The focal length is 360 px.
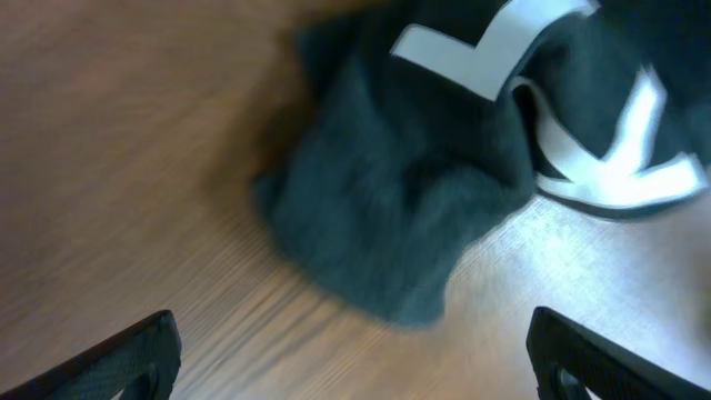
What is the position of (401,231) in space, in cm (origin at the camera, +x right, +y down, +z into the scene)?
(2.0, 1.4, 15.9)

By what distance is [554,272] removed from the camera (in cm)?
20.3

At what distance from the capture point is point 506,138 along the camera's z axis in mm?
145

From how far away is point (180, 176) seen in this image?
147mm

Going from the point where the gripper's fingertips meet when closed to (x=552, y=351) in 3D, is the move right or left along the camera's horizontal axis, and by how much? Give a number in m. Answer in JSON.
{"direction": "right", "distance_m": 0.047}

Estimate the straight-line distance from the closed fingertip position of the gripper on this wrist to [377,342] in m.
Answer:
0.096

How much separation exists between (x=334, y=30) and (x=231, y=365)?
15.6 cm

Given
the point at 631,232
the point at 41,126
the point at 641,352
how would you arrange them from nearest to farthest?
the point at 41,126, the point at 631,232, the point at 641,352

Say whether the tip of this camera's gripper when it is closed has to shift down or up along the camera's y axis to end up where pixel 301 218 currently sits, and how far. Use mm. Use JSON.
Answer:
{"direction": "up", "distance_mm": 26}

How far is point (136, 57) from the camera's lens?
136 mm

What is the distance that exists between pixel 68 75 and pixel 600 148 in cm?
20.9

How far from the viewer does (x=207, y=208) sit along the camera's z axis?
0.152 metres

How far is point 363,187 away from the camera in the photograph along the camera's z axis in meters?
0.156

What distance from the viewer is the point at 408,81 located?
0.482ft

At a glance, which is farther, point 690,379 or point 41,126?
point 690,379

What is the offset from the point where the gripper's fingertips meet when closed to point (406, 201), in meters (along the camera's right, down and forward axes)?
(0.022, -0.033, 0.062)

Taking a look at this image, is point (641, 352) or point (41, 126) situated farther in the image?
point (641, 352)

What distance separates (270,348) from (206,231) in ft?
0.207

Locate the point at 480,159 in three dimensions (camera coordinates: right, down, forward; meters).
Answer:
(0.052, -0.017, 0.152)

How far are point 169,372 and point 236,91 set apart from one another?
104 mm

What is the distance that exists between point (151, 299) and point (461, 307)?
149 mm

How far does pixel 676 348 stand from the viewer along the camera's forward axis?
241 mm

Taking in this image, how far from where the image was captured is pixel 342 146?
0.499 ft

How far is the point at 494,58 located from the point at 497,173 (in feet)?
0.153

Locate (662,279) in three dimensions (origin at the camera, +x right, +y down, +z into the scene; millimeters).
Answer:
(194, 50, 226)

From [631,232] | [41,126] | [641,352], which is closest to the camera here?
[41,126]
